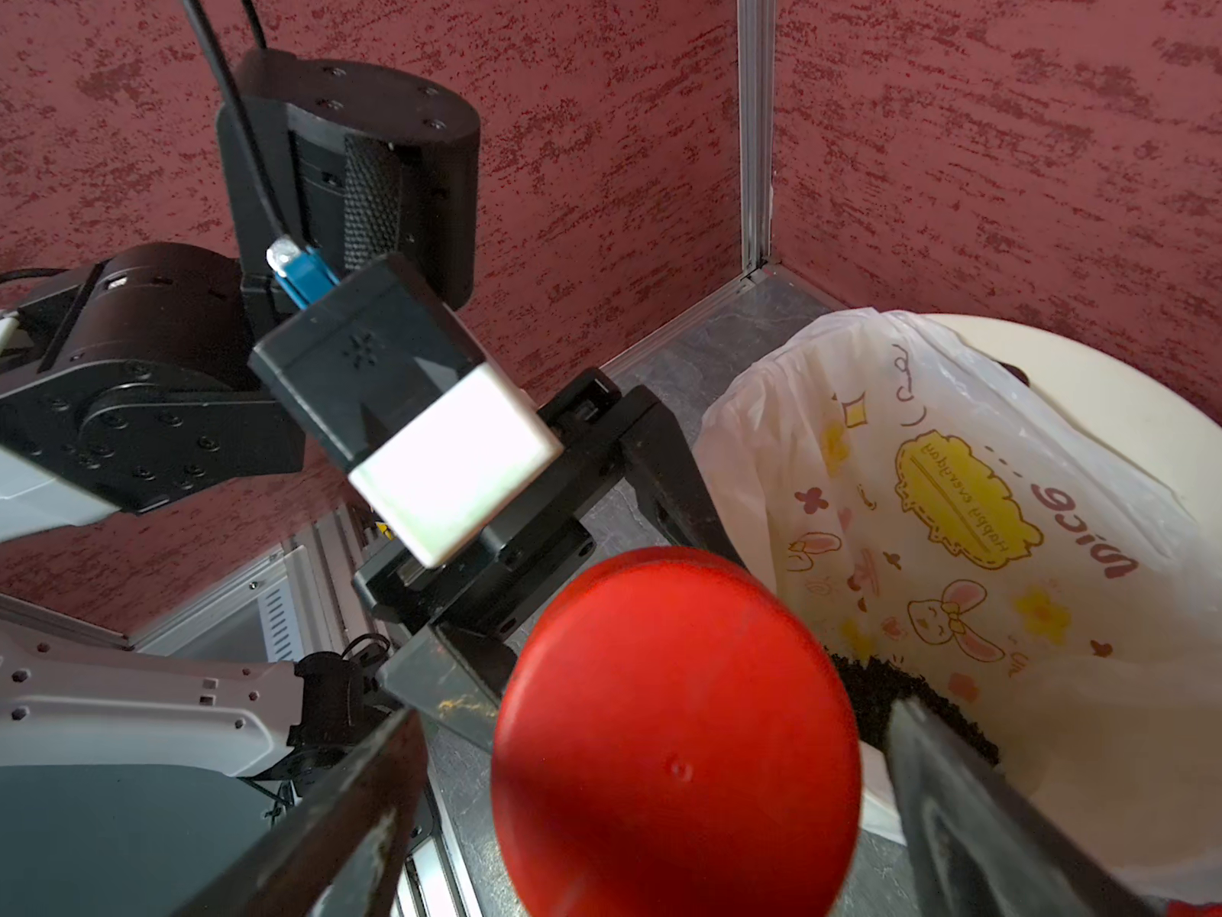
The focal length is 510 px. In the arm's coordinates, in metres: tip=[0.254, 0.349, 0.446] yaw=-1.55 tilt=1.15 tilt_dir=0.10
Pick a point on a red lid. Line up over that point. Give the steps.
Red lid: at (677, 750)
Where the gripper would land: (654, 742)
Offset right in the image ≈ 0.005 m
Offset up in the image ≈ -0.003 m
Image right, in the arm's axes = (cos(yaw), sin(yaw)) = (cos(-1.55), sin(-1.55)) = (0.021, -1.000)
Image up, in the arm's axes = (-sin(yaw), cos(yaw)) = (1.000, 0.021)
Move = offset right × image right + offset up × image up = 0.005 × (0.021, -1.000) + (-0.003) × (1.000, 0.021) = (-0.003, -0.005) m
Goal = tip + move = (0.254, 0.349) + (-0.003, -0.005) = (0.251, 0.344) m
Distance to move = √((-0.003)² + (-0.005)²) = 0.006 m
Lined up already (within 0.02 m)? 0.006 < 0.02, so yes
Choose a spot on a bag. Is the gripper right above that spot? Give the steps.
Bag: at (973, 549)
Where the gripper would land: (654, 742)
Offset right in the image ≈ 0.183 m
Offset up in the image ≈ 0.158 m
Image right, in the arm's axes = (cos(yaw), sin(yaw)) = (cos(-1.55), sin(-1.55)) = (0.021, -1.000)
Image up, in the arm's axes = (-sin(yaw), cos(yaw)) = (1.000, 0.021)
Move = offset right × image right + offset up × image up = 0.183 × (0.021, -1.000) + 0.158 × (1.000, 0.021) = (0.162, -0.180) m
Goal = tip + move = (0.254, 0.349) + (0.162, -0.180) = (0.416, 0.169) m
Distance to move = √(0.162² + (-0.180)²) = 0.242 m
Lined up (within 0.02 m)? 0.242 ≥ 0.02, so no
